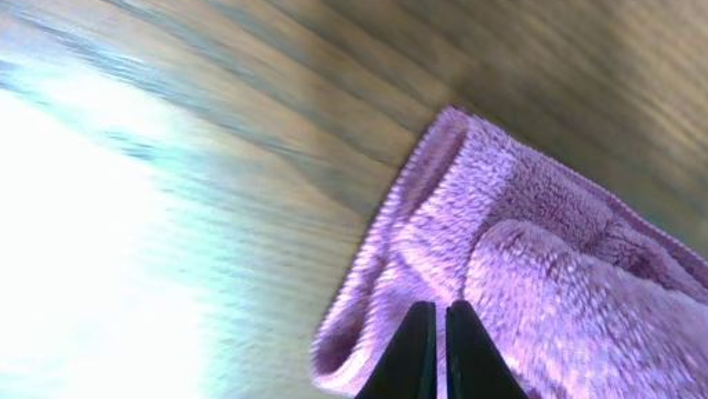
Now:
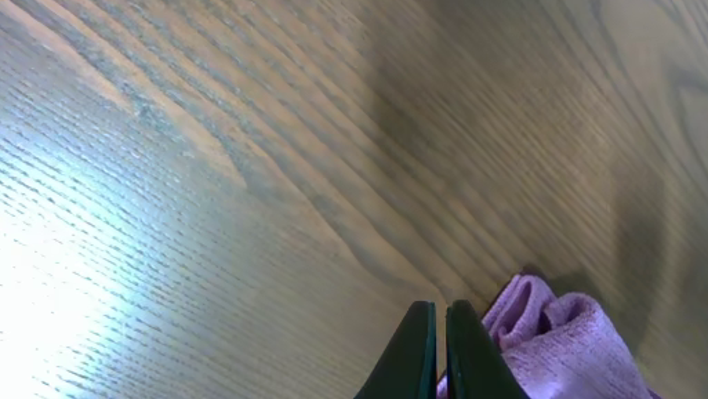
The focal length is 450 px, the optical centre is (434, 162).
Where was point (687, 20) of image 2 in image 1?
out of view
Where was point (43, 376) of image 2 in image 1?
out of view
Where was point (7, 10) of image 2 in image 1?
out of view
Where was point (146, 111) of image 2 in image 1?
out of view
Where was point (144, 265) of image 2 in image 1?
out of view
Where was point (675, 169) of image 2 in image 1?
out of view
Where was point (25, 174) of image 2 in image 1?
out of view
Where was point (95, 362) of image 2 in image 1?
out of view
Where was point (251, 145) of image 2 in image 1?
out of view
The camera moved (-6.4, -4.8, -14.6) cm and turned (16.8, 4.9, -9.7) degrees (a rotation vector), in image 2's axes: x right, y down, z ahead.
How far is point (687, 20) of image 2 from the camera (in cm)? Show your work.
Match in image 1: out of view, so can't triangulate
Depth by eye ≈ 35.1 cm
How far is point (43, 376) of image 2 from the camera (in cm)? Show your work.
Match in image 1: out of view, so can't triangulate
Depth by eye ≈ 20.2 cm
